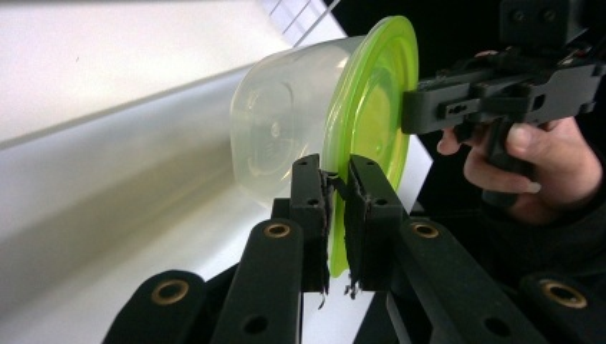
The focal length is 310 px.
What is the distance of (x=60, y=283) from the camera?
0.523 ft

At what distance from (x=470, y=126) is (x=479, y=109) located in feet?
0.13

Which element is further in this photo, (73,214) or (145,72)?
(145,72)

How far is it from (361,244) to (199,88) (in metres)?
0.24

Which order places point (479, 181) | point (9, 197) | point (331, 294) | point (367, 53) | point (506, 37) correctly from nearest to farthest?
point (367, 53) → point (9, 197) → point (506, 37) → point (479, 181) → point (331, 294)

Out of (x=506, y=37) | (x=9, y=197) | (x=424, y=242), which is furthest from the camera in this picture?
(x=506, y=37)

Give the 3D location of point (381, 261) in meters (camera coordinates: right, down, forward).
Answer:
(0.020, 0.023, 0.079)

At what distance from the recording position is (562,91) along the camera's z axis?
170 mm

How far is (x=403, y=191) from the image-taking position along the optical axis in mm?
425

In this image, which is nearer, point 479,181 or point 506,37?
point 506,37

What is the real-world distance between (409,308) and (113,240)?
177mm

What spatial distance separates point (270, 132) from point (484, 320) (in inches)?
5.24

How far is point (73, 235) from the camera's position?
171mm

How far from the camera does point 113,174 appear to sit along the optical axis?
197 mm

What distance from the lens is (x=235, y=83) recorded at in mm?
301

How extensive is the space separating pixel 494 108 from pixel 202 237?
20.0cm

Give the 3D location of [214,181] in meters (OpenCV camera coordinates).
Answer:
(-0.069, 0.007, 0.242)

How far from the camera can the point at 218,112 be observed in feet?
0.90

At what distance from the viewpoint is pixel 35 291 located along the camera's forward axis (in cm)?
15.2

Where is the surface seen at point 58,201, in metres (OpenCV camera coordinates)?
(-0.137, 0.016, 0.173)

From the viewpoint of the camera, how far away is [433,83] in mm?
184

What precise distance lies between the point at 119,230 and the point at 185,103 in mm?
114
